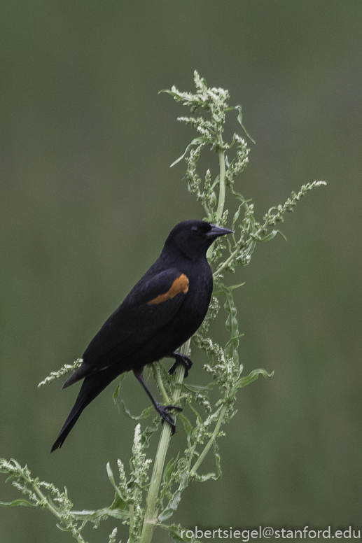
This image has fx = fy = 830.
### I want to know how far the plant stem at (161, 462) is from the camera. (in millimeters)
544

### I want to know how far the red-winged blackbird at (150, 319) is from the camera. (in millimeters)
645

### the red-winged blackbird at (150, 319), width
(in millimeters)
69

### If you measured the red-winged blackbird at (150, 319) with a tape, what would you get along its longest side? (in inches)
8.5

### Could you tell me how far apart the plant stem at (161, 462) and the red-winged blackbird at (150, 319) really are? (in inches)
5.3

